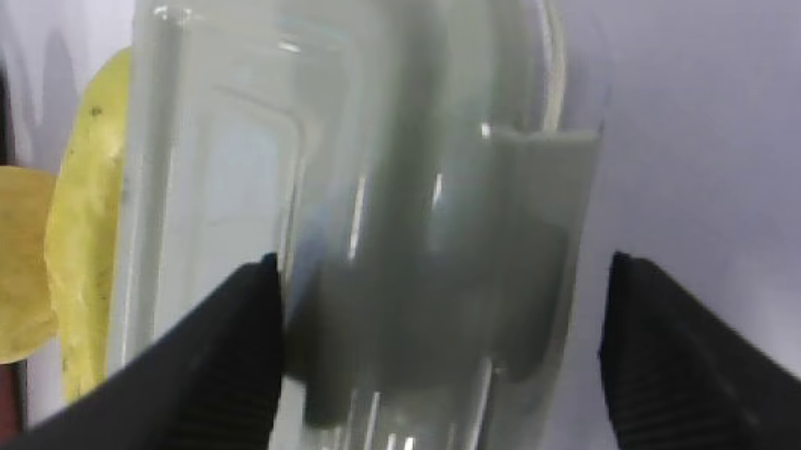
Is the yellow fruit @ (8, 314) positioned less than 30 cm from the arm's fingertips?
Answer:
yep
